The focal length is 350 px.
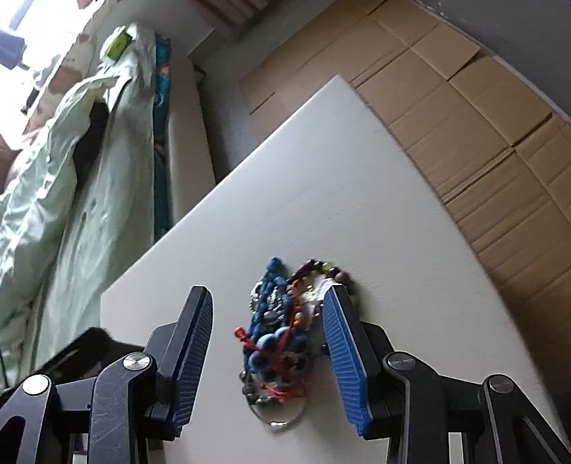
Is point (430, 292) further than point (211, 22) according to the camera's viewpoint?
No

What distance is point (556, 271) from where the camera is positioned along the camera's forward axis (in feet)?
1.50

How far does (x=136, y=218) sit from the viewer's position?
63.3 centimetres

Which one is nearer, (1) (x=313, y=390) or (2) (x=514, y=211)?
(1) (x=313, y=390)

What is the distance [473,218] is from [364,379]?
61.5 centimetres

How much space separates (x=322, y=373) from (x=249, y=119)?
1.10 meters

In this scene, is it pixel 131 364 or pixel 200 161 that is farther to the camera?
pixel 200 161

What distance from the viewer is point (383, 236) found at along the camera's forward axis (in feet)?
0.71

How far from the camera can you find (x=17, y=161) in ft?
4.78

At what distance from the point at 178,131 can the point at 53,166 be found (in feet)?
1.28

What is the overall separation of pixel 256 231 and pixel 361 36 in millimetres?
936

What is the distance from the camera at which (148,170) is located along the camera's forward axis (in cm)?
75.6

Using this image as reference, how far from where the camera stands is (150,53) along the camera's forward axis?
1.15 meters

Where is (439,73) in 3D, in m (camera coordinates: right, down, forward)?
(0.384, -0.381, 0.731)

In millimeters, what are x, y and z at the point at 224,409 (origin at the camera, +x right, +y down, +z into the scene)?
(-47, 144, 253)

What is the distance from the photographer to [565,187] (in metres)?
0.48

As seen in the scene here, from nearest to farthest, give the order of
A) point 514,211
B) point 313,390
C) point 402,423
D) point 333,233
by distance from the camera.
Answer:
point 402,423
point 313,390
point 333,233
point 514,211

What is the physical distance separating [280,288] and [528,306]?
0.49 metres

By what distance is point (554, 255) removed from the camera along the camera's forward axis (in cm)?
46.8

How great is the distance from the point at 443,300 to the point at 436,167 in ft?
1.88

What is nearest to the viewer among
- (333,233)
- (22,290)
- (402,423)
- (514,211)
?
(402,423)

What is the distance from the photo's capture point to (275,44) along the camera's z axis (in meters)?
1.26

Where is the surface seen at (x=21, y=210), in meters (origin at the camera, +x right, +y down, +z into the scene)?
(-1.009, -0.064, 1.056)
